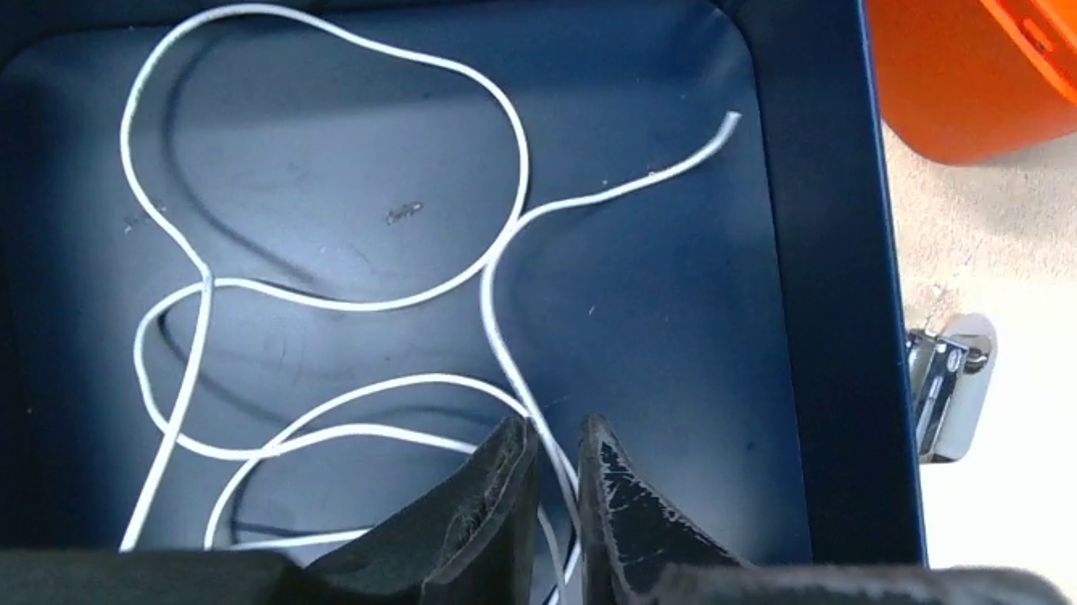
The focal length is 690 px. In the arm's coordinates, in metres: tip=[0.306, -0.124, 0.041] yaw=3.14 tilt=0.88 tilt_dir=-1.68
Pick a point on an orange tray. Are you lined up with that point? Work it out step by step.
Orange tray: at (1050, 23)
Spot straight below the gripper: (547, 418)
Gap right in the picture ≈ 0.091 m
Gap up in the picture ≈ 0.079 m
Picture right, in the arm's axes = (cos(yaw), sin(yaw)) = (cos(3.14), sin(3.14)) = (-1.000, 0.002)
Picture up, in the arm's axes = (-sin(yaw), cos(yaw)) = (-0.002, -1.000)
Move = gap right × picture right + gap up × picture up = 0.091 × (-1.000, 0.002) + 0.079 × (-0.002, -1.000) = (-0.091, -0.079) m
New position = tip + move = (0.306, -0.124) + (-0.091, -0.079) = (0.215, -0.203) m
Length of the move = √((-0.091)² + (-0.079)²) = 0.121 m
Lined up (within 0.02 m)? 0.121 ≥ 0.02, so no
